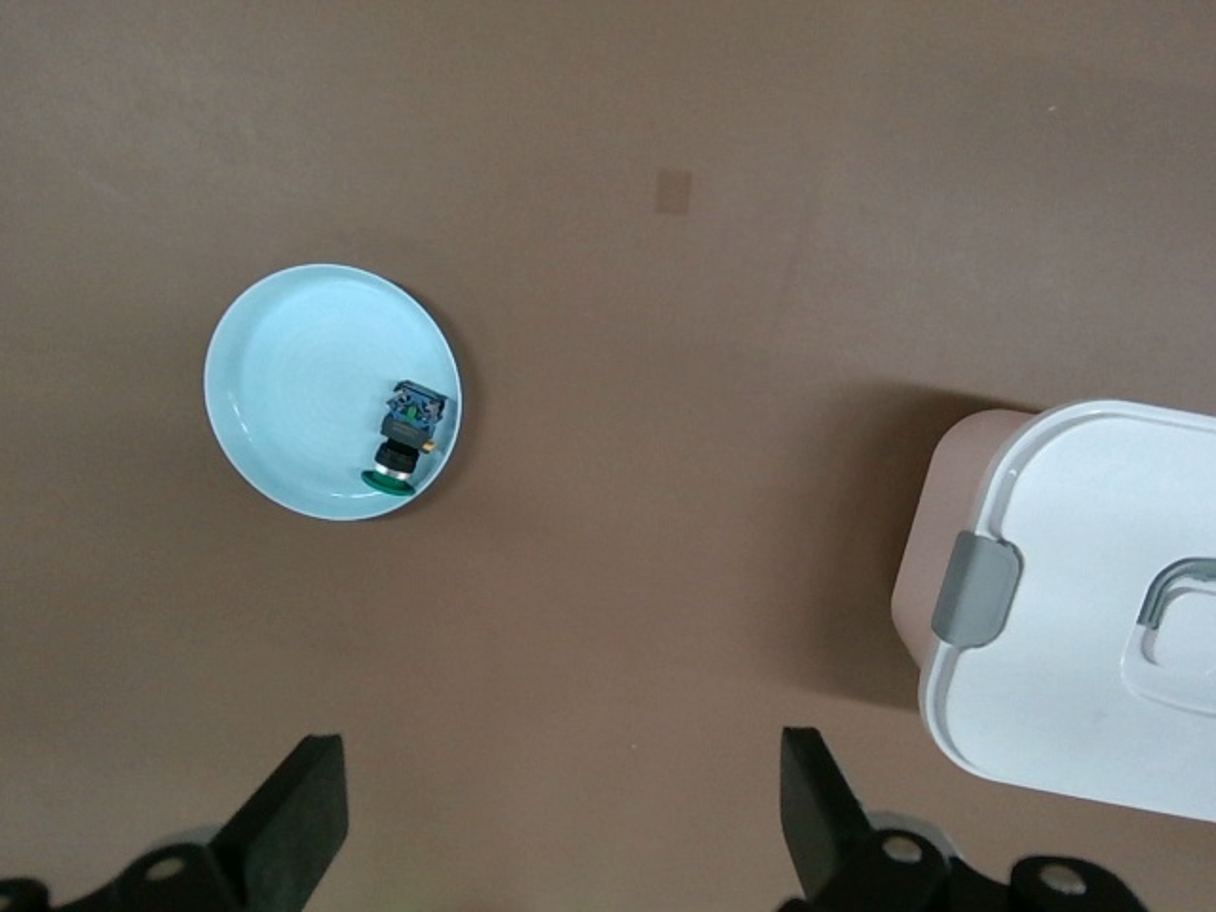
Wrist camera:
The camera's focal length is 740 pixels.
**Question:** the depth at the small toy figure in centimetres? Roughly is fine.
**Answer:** 52 cm

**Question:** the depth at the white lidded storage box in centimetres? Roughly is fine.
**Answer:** 41 cm

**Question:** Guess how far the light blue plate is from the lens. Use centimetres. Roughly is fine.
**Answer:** 54 cm

